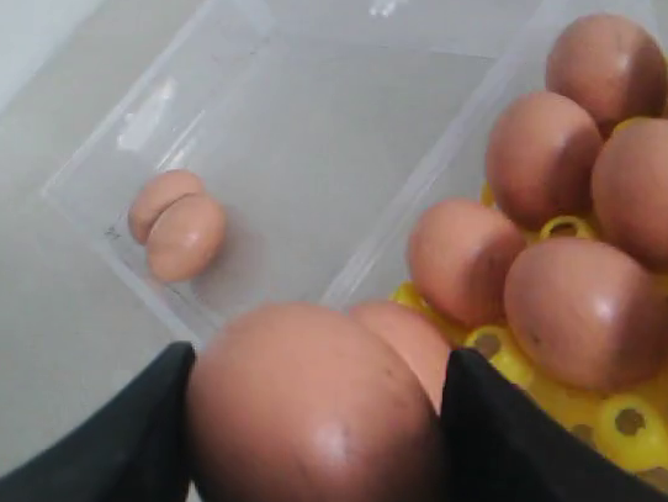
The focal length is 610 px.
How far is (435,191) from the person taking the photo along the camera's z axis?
24.8 centimetres

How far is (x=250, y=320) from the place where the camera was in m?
0.10

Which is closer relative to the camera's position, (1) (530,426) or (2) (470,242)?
(1) (530,426)

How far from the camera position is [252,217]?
0.40 metres

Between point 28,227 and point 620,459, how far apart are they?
1.852 feet

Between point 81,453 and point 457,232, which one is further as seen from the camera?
point 457,232

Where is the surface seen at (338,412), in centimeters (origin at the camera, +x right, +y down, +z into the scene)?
(0.1, 2.4, 9.1)

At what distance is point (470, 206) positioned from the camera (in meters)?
0.22

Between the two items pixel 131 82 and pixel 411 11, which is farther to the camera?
pixel 131 82

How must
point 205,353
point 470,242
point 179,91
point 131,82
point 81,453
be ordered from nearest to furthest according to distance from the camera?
point 81,453 < point 205,353 < point 470,242 < point 179,91 < point 131,82

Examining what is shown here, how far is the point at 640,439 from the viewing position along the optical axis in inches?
6.43

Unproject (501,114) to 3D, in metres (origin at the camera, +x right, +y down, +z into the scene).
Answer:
(0.065, -0.054, 0.237)

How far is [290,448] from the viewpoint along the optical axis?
0.291 feet

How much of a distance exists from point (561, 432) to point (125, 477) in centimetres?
5.9

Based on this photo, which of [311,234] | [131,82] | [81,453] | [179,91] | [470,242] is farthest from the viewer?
[131,82]

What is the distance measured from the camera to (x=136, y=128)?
479 mm

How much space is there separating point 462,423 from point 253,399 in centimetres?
3.7

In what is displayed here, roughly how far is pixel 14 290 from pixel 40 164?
0.680ft

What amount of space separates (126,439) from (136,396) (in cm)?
1.2

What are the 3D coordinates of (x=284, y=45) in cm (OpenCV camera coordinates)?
(-4.3, -17.9, 52.3)

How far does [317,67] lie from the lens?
0.47 m

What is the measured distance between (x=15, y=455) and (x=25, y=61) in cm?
66.6

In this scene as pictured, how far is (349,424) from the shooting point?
9.1 cm
